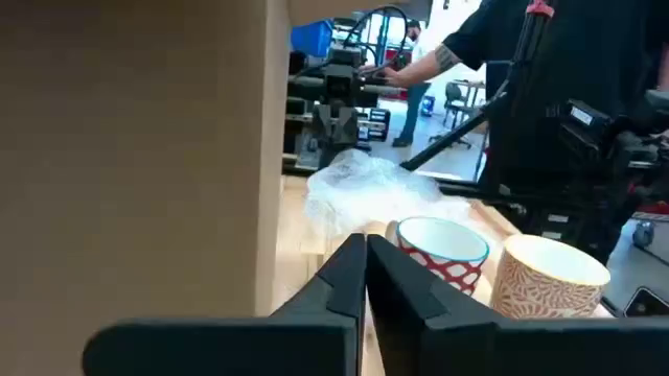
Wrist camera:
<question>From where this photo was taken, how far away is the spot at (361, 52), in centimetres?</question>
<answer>The spot at (361, 52) has a depth from the camera of 61.3cm.</answer>
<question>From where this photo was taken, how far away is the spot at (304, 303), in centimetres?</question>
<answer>The spot at (304, 303) has a depth from the camera of 6.3cm.</answer>
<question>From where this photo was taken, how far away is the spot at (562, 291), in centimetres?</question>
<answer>The spot at (562, 291) has a depth from the camera of 26.0cm.</answer>
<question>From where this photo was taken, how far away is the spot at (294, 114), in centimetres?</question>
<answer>The spot at (294, 114) has a depth from the camera of 58.0cm.</answer>
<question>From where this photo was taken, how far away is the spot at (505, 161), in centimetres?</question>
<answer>The spot at (505, 161) has a depth from the camera of 72.6cm.</answer>
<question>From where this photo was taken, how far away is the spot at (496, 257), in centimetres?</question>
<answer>The spot at (496, 257) has a depth from the camera of 51.9cm.</answer>
